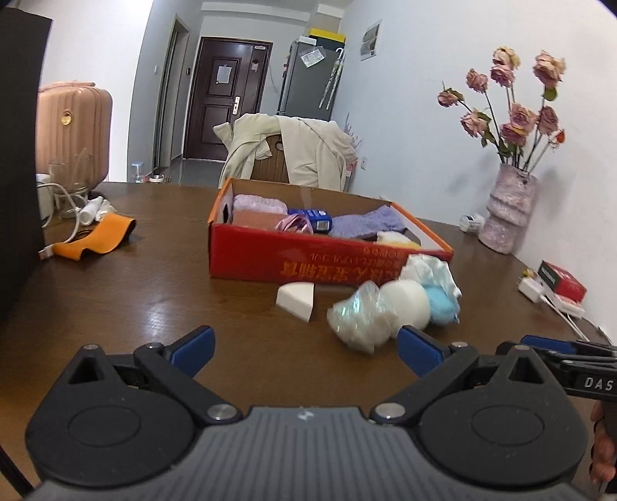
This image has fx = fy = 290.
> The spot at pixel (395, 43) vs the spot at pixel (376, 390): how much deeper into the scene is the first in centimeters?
119.9 centimeters.
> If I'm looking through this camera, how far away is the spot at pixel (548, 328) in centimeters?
36.6 centimeters.
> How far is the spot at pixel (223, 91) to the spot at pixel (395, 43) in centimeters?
332.3 centimeters.
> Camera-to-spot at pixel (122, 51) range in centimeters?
168.5 centimeters.
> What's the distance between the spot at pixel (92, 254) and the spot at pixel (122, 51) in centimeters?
269.7 centimeters.
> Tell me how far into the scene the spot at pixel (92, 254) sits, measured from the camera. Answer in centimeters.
31.1 centimeters.
